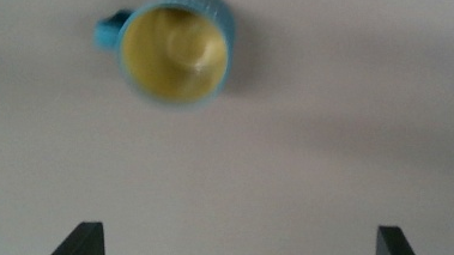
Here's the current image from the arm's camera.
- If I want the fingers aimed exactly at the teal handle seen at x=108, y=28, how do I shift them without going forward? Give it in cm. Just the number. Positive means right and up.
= -12.0, +6.6
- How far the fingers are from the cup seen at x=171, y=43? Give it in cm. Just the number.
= 29.6
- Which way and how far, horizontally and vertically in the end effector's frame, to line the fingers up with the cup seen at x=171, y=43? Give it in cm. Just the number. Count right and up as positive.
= -8.3, +4.9
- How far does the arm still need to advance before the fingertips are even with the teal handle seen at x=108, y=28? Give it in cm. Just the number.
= 21.7
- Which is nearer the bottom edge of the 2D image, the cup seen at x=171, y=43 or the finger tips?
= the finger tips
